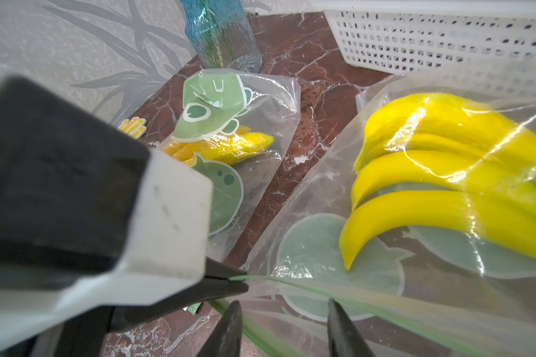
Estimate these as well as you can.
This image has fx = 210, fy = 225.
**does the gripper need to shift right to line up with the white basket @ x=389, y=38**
yes

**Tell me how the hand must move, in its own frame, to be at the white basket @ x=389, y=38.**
right by 12.9 cm / up by 12.8 cm / forward by 25.2 cm

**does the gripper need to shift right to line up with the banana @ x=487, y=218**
yes

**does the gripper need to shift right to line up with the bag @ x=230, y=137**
no

